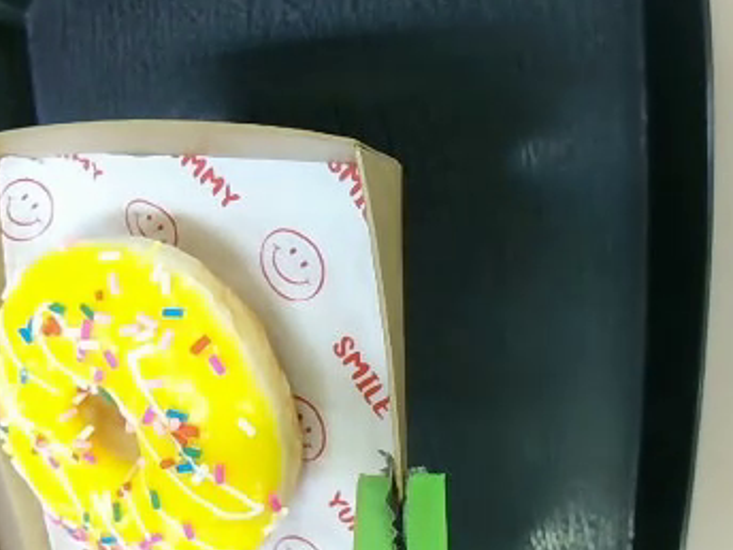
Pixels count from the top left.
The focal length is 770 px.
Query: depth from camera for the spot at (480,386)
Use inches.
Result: 12.5 inches
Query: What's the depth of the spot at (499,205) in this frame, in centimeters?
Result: 29.4 centimeters
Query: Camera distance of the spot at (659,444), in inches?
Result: 12.0 inches
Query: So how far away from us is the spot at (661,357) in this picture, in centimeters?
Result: 29.6 centimeters
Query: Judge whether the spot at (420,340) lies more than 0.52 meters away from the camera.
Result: No
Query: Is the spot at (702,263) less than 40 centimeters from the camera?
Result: Yes
